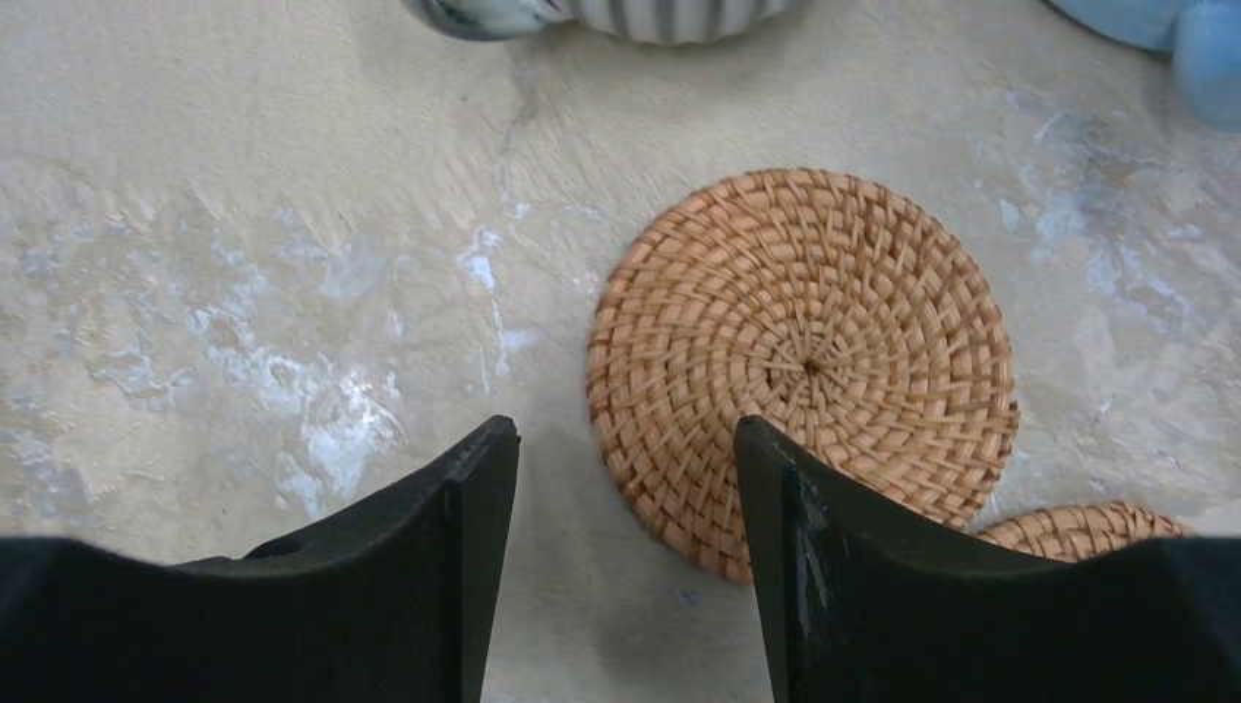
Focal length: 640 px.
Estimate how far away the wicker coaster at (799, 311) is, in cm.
16.2
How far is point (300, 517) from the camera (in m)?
0.162
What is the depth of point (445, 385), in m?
0.166
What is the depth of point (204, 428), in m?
0.166
